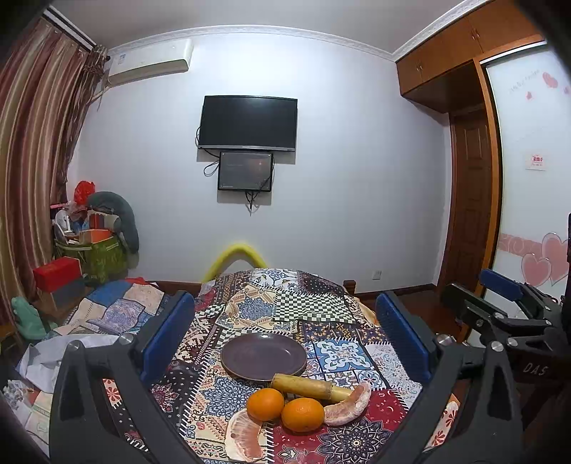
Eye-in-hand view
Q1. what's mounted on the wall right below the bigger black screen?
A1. a smaller dark screen

Q2. The spot at x=104, y=215 and the empty purple plate at x=263, y=355: distance?
A2. 1.64 meters

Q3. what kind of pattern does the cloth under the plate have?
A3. it has a patchwork pattern with lots of different floral and geometric patches.

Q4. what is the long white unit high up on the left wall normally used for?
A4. it's an air conditioner, used for cooling the room.

Q5. What distance is the spot at x=414, y=153 from the camera at?
A5. 1.79 meters

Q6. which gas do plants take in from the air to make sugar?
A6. carbon dioxide

